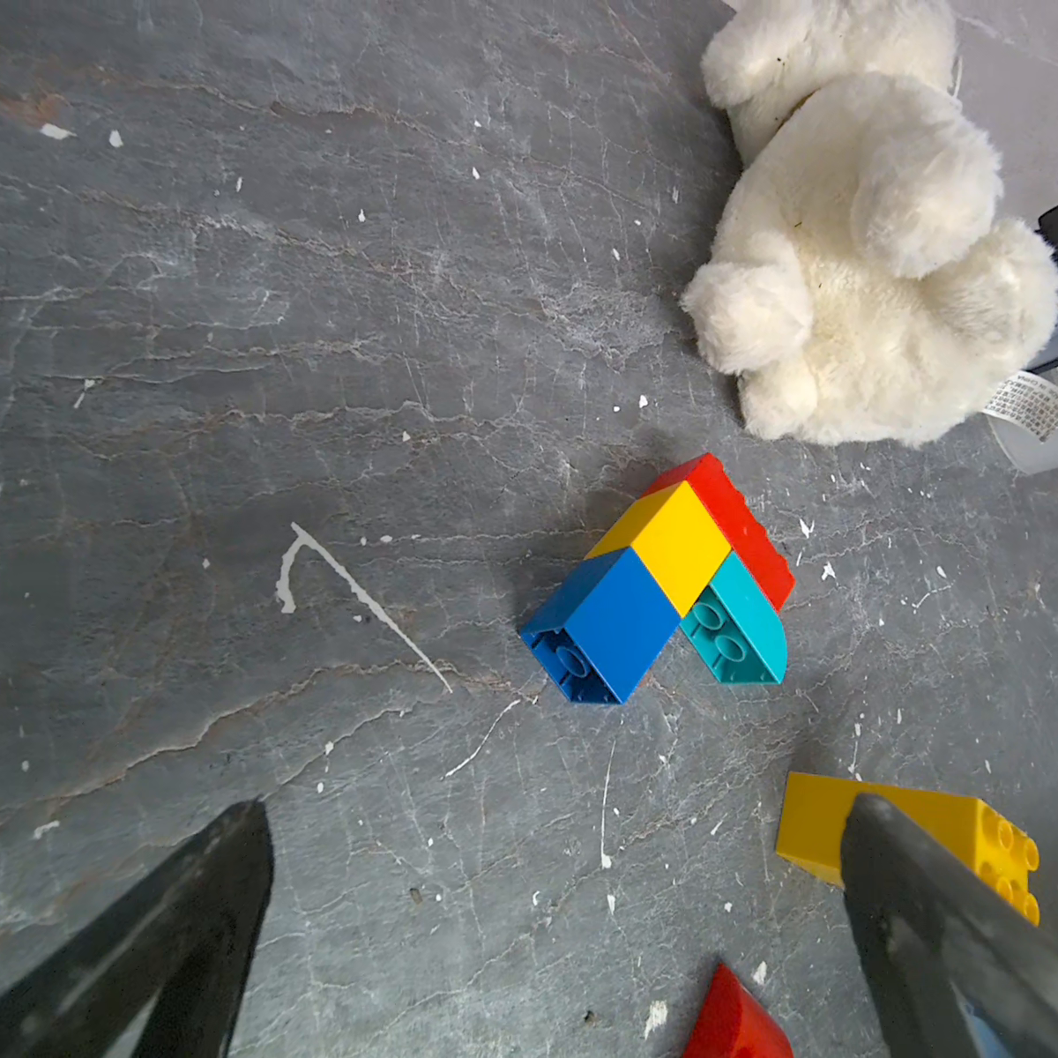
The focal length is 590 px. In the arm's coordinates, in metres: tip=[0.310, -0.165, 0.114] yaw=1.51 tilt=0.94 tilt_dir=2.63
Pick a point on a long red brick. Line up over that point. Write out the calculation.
Long red brick: pixel (739, 522)
Spot straight below the gripper: (383, 791)
Offset right in the picture ≈ 0.122 m
Offset up in the picture ≈ 0.089 m
Picture right, in the arm's axes = (cos(yaw), sin(yaw)) = (cos(1.51), sin(1.51)) = (0.061, 0.998)
Picture up, in the arm's axes = (-sin(yaw), cos(yaw)) = (-0.998, 0.061)
Move = offset right × picture right + offset up × picture up = 0.122 × (0.061, 0.998) + 0.089 × (-0.998, 0.061) = (-0.081, 0.127) m
New position = tip + move = (0.310, -0.165) + (-0.081, 0.127) = (0.229, -0.038) m
Distance to move = √((-0.081)² + 0.127²) = 0.151 m
Lined up to begin with (within 0.02 m)? 0.151 ≥ 0.02, so no
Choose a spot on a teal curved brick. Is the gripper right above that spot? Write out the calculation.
Teal curved brick: pixel (741, 622)
Spot straight below the gripper: (383, 791)
Offset right in the picture ≈ 0.120 m
Offset up in the picture ≈ 0.051 m
Picture right, in the arm's axes = (cos(yaw), sin(yaw)) = (cos(1.51), sin(1.51)) = (0.061, 0.998)
Picture up, in the arm's axes = (-sin(yaw), cos(yaw)) = (-0.998, 0.061)
Move = offset right × picture right + offset up × picture up = 0.120 × (0.061, 0.998) + 0.051 × (-0.998, 0.061) = (-0.044, 0.123) m
New position = tip + move = (0.310, -0.165) + (-0.044, 0.123) = (0.266, -0.042) m
Distance to move = √((-0.044)² + 0.123²) = 0.131 m
Lined up (within 0.02 m)? 0.131 ≥ 0.02, so no
